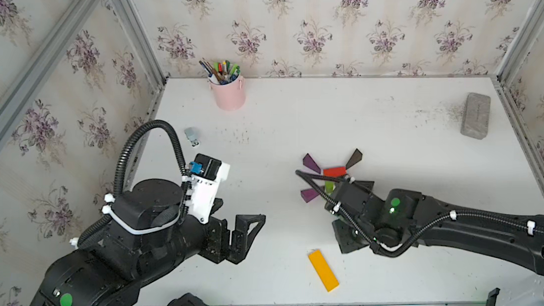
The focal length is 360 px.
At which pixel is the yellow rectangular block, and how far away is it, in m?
(328, 279), 0.820 m
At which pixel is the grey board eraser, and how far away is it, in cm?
(476, 110), 110.4 cm
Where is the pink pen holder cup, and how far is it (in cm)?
(228, 101), 112.9 cm
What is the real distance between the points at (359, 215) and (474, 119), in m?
0.634
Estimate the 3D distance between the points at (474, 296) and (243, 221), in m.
0.587
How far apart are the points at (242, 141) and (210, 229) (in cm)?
55.9
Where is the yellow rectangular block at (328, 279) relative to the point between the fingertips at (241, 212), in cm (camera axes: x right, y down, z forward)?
14.8, 20.8, 20.7
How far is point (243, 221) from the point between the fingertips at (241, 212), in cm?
10.3
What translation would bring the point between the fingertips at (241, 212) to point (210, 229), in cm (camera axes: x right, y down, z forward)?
-2.0, -0.4, -10.2
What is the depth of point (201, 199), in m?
0.516
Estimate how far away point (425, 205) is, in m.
0.551
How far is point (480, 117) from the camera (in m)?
1.083
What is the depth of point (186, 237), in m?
0.483
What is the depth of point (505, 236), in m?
0.468
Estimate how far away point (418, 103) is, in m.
1.160
